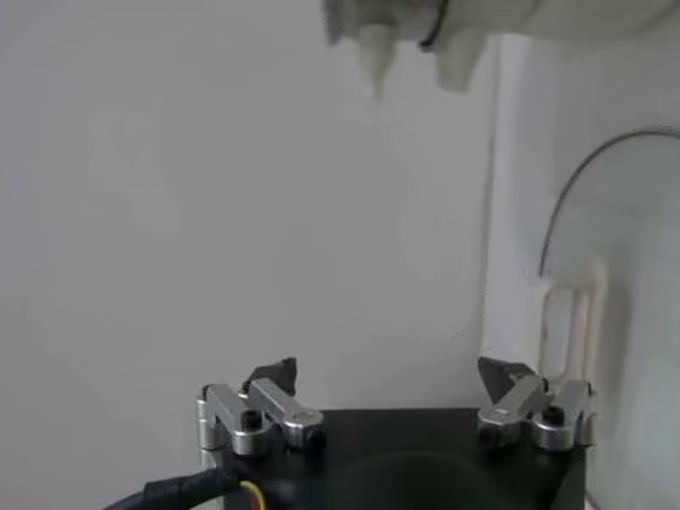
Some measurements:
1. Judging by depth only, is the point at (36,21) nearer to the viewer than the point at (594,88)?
nope
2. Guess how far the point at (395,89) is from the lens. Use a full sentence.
In this image, the depth of the point at (395,89) is roughly 618 mm.
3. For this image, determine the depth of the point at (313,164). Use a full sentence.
The range from the camera to the point at (313,164) is 642 mm.
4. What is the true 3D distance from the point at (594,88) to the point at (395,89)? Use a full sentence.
The straight-line distance between the point at (594,88) and the point at (395,89) is 300 mm.
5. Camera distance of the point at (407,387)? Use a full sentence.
The point at (407,387) has a depth from the camera of 710 mm.
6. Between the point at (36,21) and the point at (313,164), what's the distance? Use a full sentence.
The 3D distance between the point at (36,21) and the point at (313,164) comes to 393 mm.
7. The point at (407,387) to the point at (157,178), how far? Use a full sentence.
In the real scene, the point at (407,387) and the point at (157,178) are separated by 483 mm, point to point.
